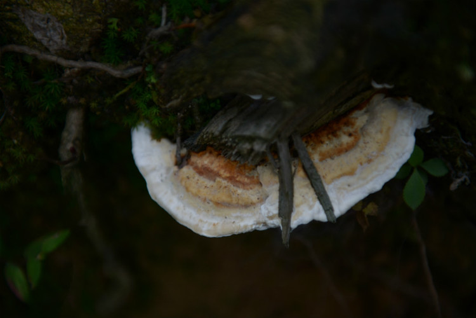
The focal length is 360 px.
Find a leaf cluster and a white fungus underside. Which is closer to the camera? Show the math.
Leaf cluster: pixel (32, 264), depth ≈ 16.1 cm
White fungus underside: pixel (304, 194), depth ≈ 13.2 cm
Compare the depths: 13.2 < 16.1
Closer to the camera: white fungus underside
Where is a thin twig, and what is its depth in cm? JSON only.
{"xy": [285, 189], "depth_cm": 12.9}
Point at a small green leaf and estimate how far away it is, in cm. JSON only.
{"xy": [45, 245], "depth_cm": 16.3}
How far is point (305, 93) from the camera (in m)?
0.110
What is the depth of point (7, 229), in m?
0.210
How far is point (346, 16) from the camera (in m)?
0.095
